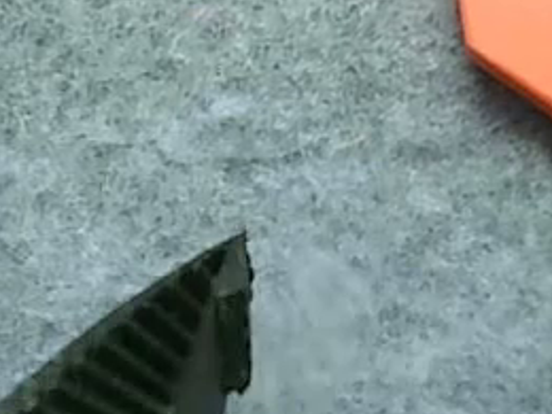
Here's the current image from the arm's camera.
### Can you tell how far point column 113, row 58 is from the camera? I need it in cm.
16.8 centimetres.

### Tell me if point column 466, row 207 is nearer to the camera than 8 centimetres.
No.

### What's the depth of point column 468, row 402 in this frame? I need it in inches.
5.9 inches.

